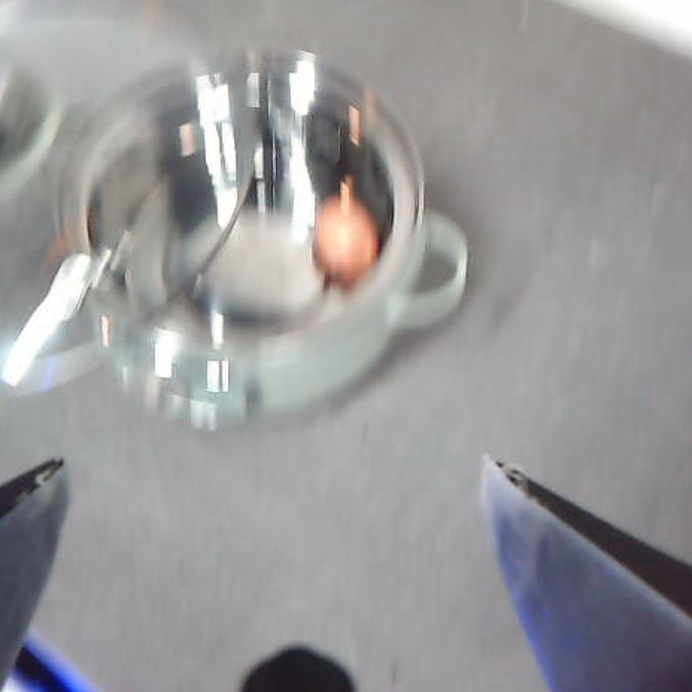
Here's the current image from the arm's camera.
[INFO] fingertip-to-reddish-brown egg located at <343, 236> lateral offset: 4.1 centimeters to the right
